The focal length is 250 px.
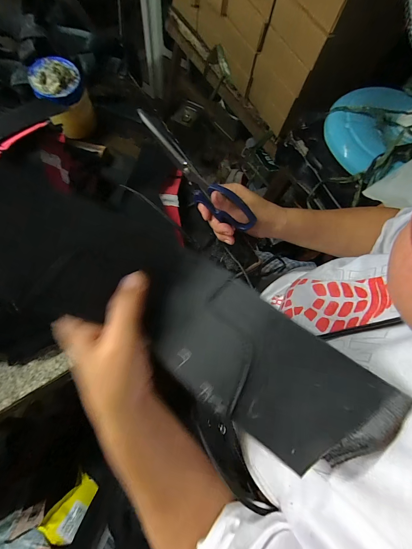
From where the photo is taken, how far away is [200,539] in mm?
234

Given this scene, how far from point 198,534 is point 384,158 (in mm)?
665

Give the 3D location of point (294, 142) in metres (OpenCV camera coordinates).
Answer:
(0.211, -0.324, 0.592)

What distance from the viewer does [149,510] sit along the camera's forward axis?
22.1 centimetres

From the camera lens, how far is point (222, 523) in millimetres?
237

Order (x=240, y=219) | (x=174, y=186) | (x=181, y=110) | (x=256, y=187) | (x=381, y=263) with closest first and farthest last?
1. (x=381, y=263)
2. (x=240, y=219)
3. (x=174, y=186)
4. (x=256, y=187)
5. (x=181, y=110)

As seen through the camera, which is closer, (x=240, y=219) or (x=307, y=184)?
(x=240, y=219)

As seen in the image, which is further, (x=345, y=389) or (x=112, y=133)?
(x=112, y=133)

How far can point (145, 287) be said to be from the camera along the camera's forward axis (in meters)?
0.189

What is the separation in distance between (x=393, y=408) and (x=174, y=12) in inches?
61.62

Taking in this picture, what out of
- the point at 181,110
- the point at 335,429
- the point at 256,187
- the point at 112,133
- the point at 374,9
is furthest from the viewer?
the point at 181,110

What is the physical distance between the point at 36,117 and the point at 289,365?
60.0 cm

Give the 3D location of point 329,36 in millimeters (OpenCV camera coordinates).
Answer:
(266, -521, 519)

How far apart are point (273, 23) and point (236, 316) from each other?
89.5cm

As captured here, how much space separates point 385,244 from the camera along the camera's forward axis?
0.332 metres

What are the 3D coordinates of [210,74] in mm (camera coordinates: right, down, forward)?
(16, -834, 977)

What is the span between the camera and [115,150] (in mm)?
439

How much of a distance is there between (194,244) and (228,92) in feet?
2.879

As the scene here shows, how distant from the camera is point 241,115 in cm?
94.6

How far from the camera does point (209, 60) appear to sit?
0.919 meters

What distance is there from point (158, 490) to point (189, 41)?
57.98 inches

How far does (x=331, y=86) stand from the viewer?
2.188 feet

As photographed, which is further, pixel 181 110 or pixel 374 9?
pixel 181 110
